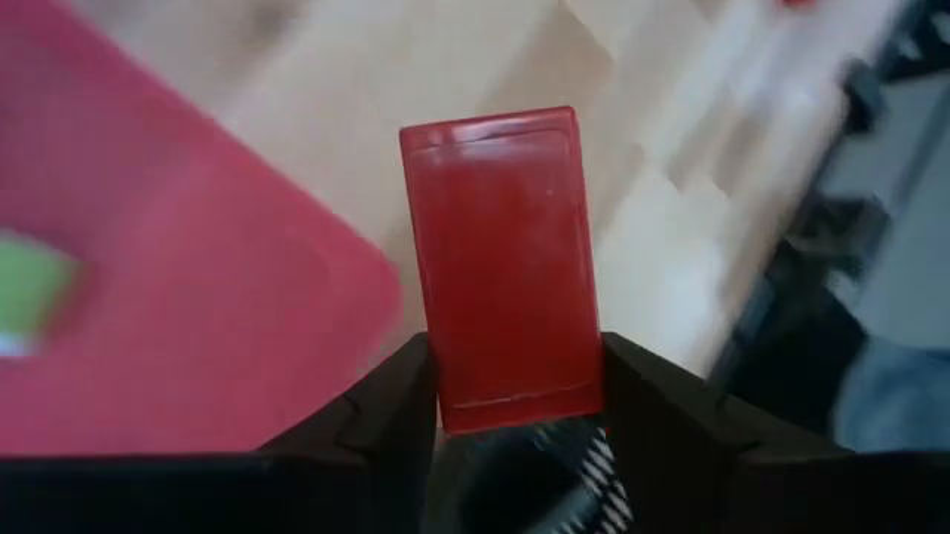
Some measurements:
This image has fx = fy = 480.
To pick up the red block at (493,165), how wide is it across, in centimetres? 3.5 cm wide.
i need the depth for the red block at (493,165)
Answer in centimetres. I'd estimate 9.6 cm.
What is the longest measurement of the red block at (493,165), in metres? Roughly 0.063 m at its longest.
